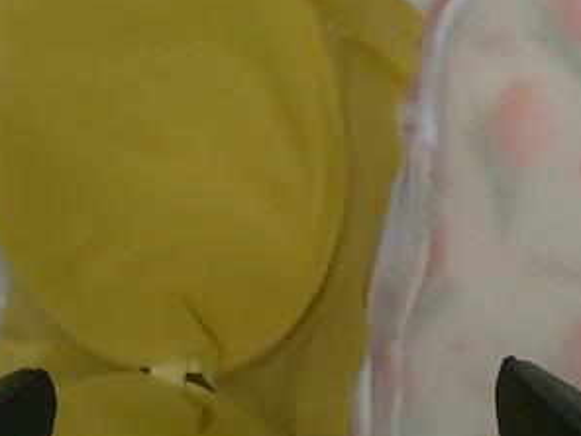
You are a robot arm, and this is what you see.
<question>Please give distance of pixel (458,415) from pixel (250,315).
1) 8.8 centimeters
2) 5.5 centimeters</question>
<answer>1</answer>
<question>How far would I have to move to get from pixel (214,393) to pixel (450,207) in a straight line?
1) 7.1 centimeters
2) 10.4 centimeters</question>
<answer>2</answer>
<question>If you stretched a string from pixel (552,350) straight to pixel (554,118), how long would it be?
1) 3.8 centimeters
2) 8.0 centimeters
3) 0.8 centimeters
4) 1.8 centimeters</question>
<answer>2</answer>
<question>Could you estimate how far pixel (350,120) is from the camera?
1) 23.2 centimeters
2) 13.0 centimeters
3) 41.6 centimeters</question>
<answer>1</answer>
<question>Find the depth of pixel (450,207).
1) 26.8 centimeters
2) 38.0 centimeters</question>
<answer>1</answer>
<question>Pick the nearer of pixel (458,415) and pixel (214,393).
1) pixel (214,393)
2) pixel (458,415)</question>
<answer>1</answer>
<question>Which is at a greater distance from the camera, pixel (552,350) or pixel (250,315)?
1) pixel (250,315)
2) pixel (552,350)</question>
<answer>2</answer>
